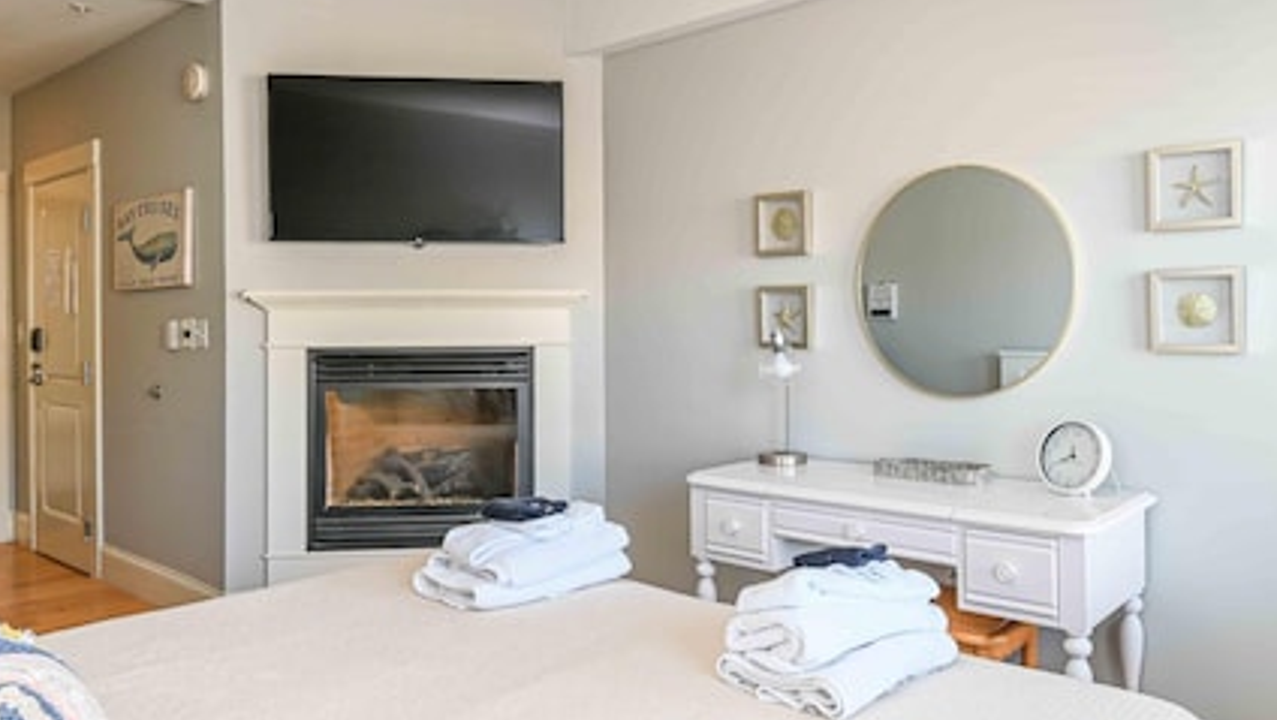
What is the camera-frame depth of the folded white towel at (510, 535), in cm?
208.2
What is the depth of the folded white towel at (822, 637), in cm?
152.1
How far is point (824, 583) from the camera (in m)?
1.62
